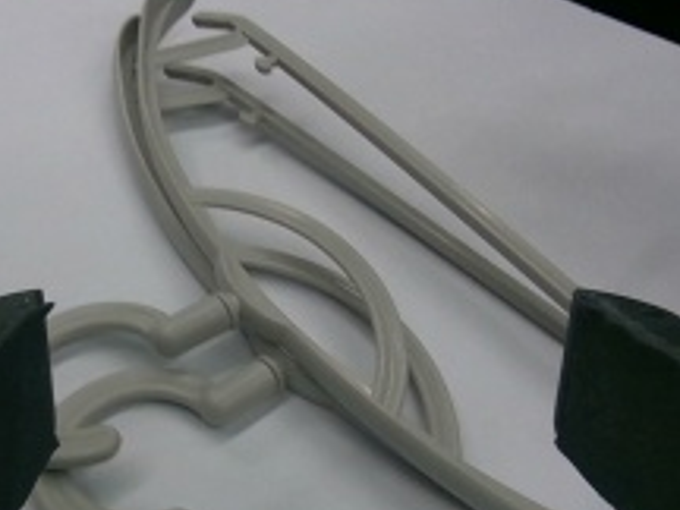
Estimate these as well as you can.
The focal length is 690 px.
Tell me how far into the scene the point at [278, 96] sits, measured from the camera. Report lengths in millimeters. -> That's 389 mm.
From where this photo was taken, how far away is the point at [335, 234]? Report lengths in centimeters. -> 28.0 cm from the camera.
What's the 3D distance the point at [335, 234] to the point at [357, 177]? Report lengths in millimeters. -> About 54 mm, straight-line.
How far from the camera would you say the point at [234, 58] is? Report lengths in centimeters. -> It's 41.5 cm away.
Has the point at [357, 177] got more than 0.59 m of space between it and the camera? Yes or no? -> No.
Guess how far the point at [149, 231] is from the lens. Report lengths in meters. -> I'd estimate 0.278 m.
